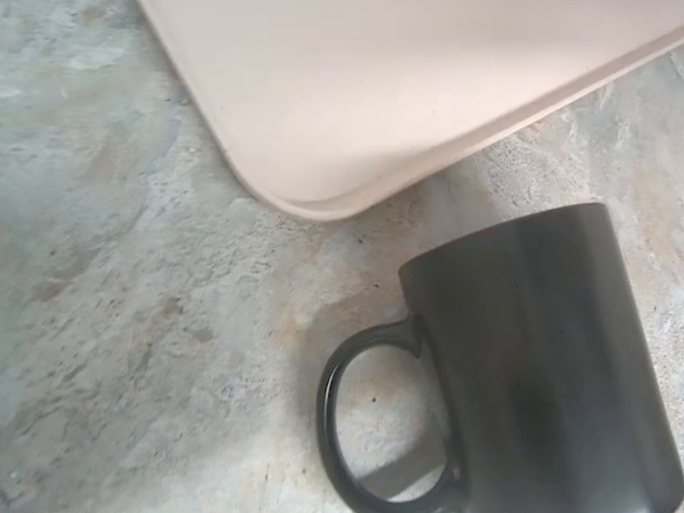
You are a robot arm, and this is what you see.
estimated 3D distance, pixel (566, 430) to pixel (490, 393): 2.6 centimetres.
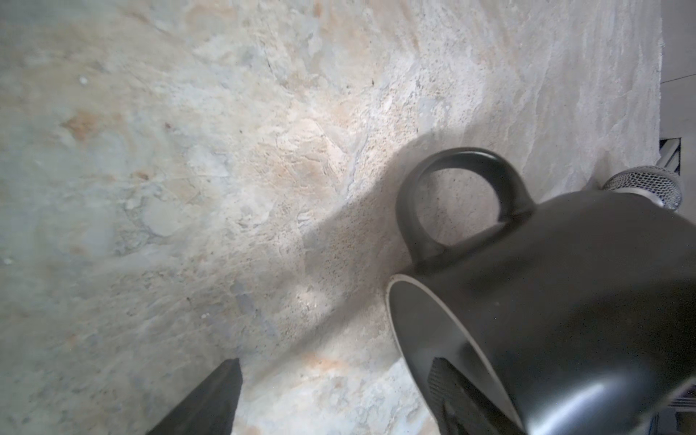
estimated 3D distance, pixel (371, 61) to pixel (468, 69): 7.1 centimetres.
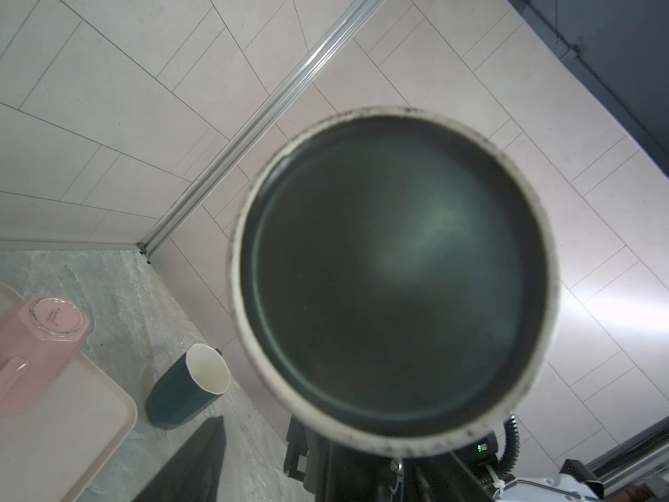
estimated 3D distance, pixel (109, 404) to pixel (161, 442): 9.0 centimetres.
